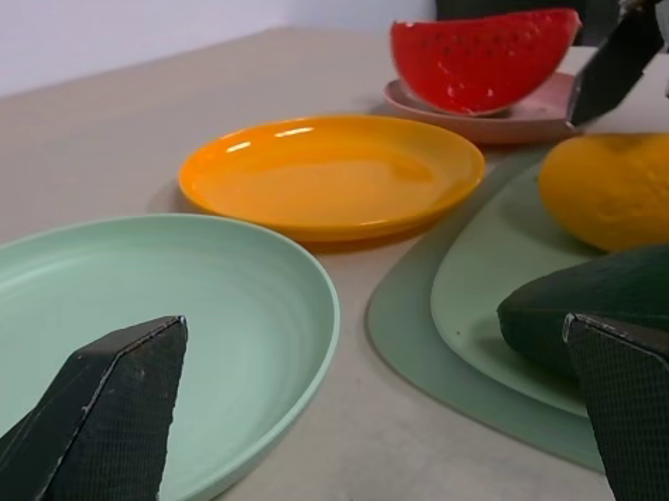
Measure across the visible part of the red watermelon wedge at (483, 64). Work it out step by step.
True span ~ 13.4 cm
Edges: (398, 72), (564, 57)
Span in the image = sqrt((564 - 398)**2 + (72 - 57)**2) = 167 px
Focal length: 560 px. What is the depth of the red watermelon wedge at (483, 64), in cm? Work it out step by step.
Depth = focal length * true span / span in the image = 560 * 13.4 / 167 = 44.9 cm
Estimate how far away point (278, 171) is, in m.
0.39
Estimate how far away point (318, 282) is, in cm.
23.6
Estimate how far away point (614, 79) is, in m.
0.28
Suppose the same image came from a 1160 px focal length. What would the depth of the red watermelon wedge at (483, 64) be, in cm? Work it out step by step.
Depth = focal length * true span / span in the image = 1160 * 13.4 / 167 = 93.1 cm
